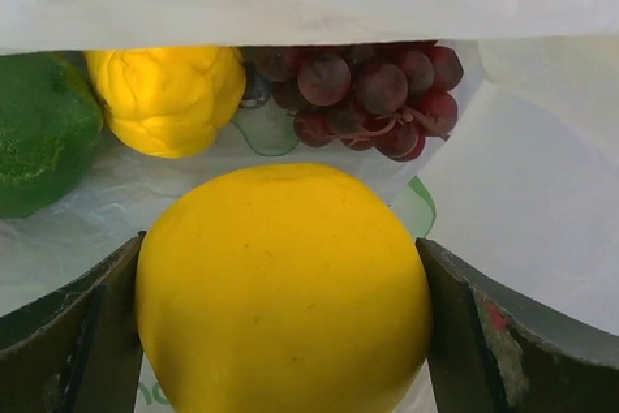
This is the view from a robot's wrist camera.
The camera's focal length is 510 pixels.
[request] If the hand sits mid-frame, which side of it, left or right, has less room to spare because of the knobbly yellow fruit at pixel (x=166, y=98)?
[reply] left
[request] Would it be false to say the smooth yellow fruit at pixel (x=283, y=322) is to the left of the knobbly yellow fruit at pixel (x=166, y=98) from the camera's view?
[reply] yes
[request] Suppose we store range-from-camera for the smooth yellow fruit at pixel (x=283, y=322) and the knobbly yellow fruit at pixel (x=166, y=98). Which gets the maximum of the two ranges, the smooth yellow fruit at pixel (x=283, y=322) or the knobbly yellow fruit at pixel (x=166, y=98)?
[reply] the knobbly yellow fruit
